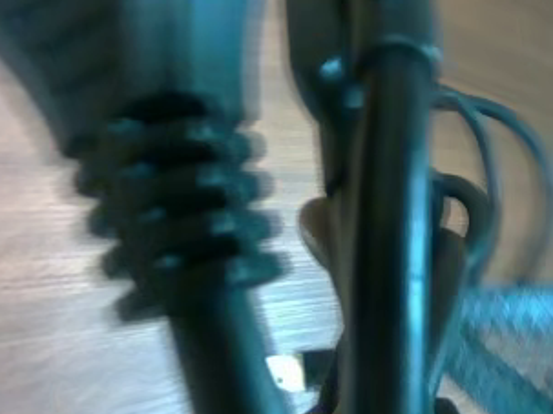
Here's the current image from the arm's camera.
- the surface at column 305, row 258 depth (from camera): 36.0 cm
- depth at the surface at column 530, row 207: 54.2 cm
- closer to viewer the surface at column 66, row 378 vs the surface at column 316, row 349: the surface at column 66, row 378
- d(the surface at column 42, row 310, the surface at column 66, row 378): 3.0 cm
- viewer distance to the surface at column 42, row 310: 26.9 cm
